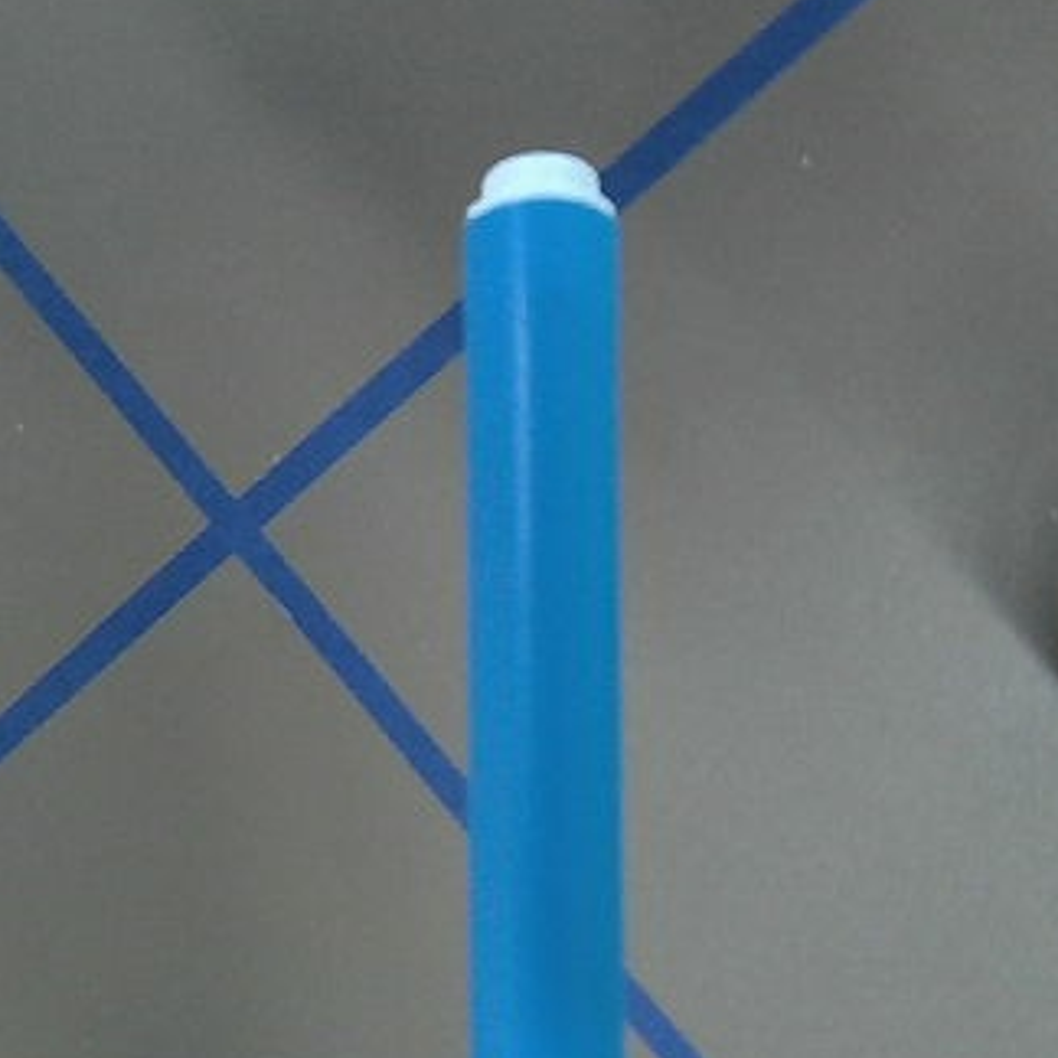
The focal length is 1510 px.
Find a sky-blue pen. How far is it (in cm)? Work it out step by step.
Pixel: (540, 223)
Edges: (472, 760), (619, 758)
Apparent size = √((619 − 472)² + (760 − 758)²) = 147 px
Physical size ≈ 1.4 cm
Distance from the camera = focal length × physical size ÷ apparent size = 1510 × 1.4 ÷ 147 = 14.4 cm
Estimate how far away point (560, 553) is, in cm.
13.7
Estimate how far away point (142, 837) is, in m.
0.435
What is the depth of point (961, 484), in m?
0.344
